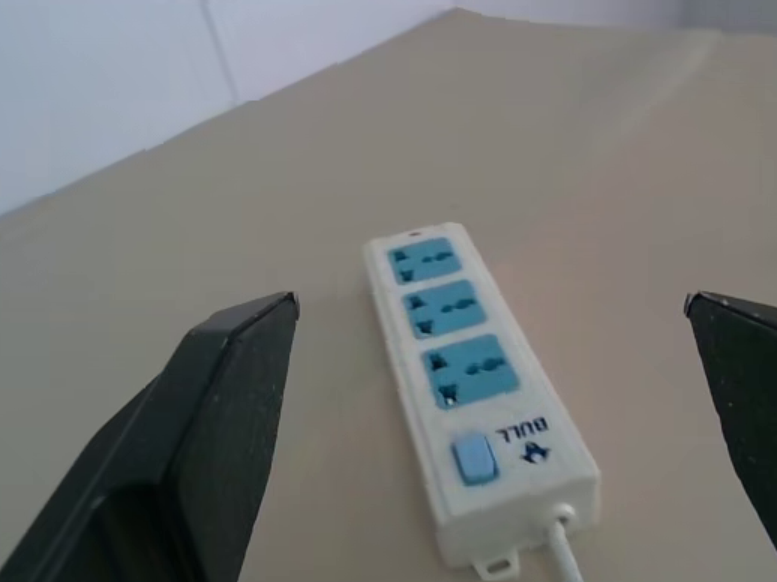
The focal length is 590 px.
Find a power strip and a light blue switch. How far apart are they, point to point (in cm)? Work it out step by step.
Power strip: at (512, 477), depth ≈ 19.5 cm
Light blue switch: at (474, 456), depth ≈ 20.0 cm
Gap in the image plane ≈ 1.3 cm
Depth gap = 20.0 - 19.5 = 0.5 cm
Distance = sqrt(gap in the image plane^2 + depth gap^2) = sqrt(1.3^2 + 0.5^2) = 1.4 cm
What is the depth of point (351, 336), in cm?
32.5
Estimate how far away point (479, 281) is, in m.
0.283
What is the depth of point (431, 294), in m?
0.278
